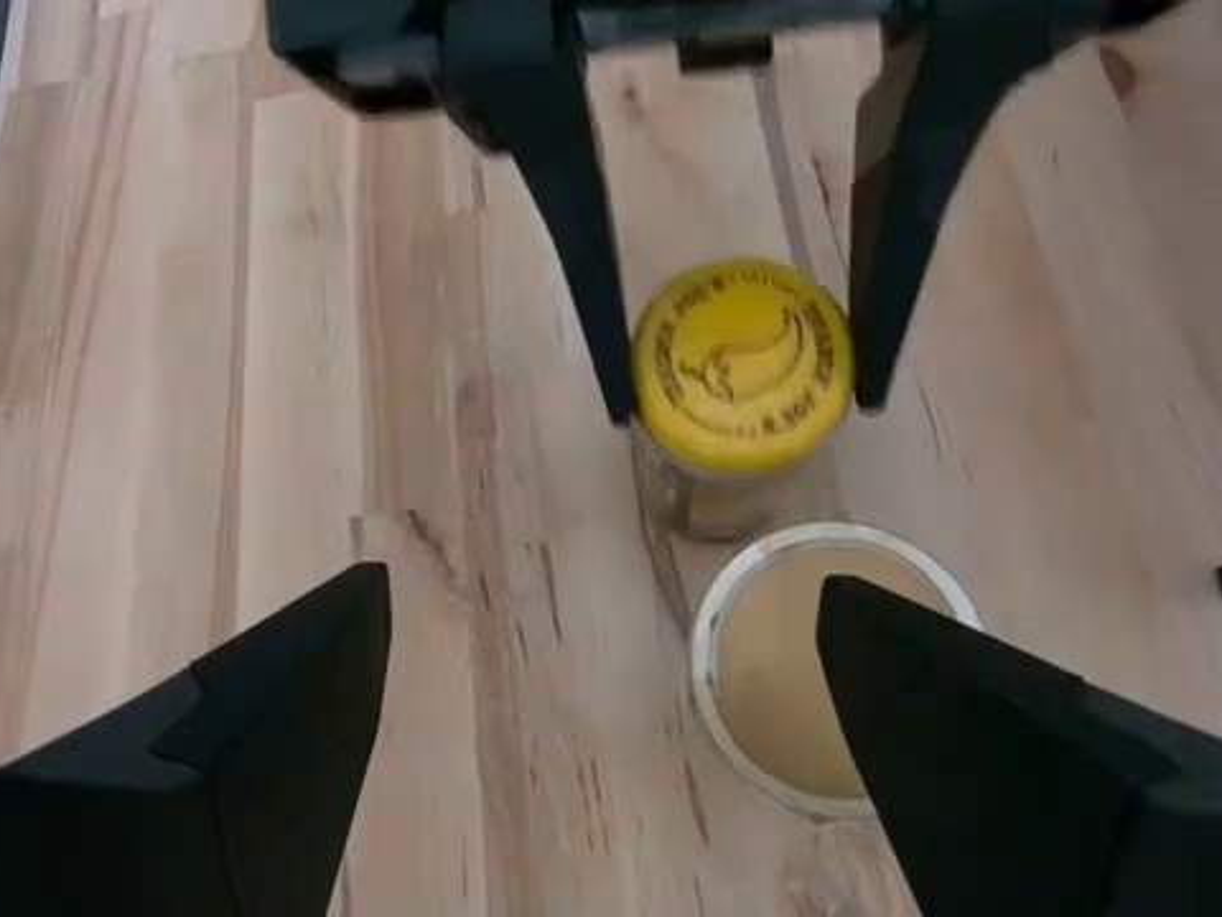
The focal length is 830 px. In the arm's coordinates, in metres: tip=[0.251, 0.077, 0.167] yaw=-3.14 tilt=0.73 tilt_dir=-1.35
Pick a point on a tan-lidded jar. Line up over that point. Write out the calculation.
Tan-lidded jar: at (772, 668)
Going straight down, the gripper lands at: (667, 701)
Gap right in the image: about 0.025 m
Gap up in the image: about -0.001 m
Image right, in the arm's axes = (cos(yaw), sin(yaw)) = (cos(-3.14), sin(-3.14)) = (-1.000, -0.002)
Image up, in the arm's axes = (-sin(yaw), cos(yaw)) = (0.002, -1.000)
Move = gap right * image right + gap up * image up = 0.025 * (-1.000, -0.002) + (-0.001) * (0.002, -1.000) = (-0.025, 0.001) m
Goal = tip + move = (0.251, 0.077) + (-0.025, 0.001) = (0.226, 0.078) m
Distance to move = sqrt((-0.025)^2 + 0.001^2) = 0.025 m
Lined up before the move (within 0.02 m)? 0.025 >= 0.02, so no
